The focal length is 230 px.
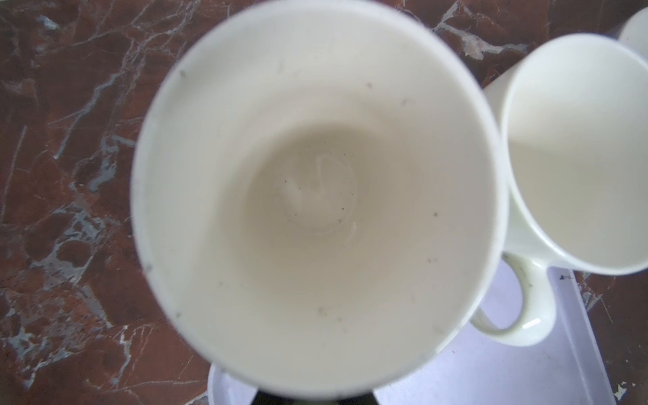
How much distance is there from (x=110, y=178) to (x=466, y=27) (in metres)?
0.305

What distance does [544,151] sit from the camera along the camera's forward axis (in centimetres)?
12.3

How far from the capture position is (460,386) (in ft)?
0.548

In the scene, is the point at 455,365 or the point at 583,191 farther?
the point at 455,365

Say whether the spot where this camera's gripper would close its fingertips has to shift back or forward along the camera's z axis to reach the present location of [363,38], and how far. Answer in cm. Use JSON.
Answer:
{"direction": "back", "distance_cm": 4.4}

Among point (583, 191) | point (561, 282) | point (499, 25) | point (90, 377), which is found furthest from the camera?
point (499, 25)

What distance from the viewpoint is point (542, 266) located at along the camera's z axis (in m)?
0.090

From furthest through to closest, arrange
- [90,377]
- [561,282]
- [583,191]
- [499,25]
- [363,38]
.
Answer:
[499,25], [561,282], [90,377], [583,191], [363,38]

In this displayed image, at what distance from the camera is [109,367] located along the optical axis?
0.146 meters

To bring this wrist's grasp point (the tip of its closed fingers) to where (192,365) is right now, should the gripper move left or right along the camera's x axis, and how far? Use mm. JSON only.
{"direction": "left", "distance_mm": 86}

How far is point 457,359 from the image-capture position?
169 millimetres

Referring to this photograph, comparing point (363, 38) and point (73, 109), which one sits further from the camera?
point (73, 109)

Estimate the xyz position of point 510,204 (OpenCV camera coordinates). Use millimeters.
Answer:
(64, 1, 77)

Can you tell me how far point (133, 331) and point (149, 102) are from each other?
0.148 metres

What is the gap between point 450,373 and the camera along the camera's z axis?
0.167m

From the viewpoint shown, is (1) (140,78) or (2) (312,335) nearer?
(2) (312,335)

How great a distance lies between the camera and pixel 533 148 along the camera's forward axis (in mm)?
128

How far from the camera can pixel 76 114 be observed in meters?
0.158

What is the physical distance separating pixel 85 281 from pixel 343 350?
0.604 ft

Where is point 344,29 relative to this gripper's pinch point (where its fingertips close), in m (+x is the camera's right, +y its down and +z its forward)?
(0.005, -0.086, -0.045)

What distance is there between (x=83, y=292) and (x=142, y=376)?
6.4 cm

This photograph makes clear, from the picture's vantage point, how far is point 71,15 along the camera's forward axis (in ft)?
0.539

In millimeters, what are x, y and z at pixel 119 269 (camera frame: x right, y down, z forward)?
(-136, 43, 152)

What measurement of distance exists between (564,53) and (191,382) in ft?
0.827

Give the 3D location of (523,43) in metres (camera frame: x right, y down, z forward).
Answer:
(0.182, -0.134, 0.206)

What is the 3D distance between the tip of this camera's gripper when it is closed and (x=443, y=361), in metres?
0.130
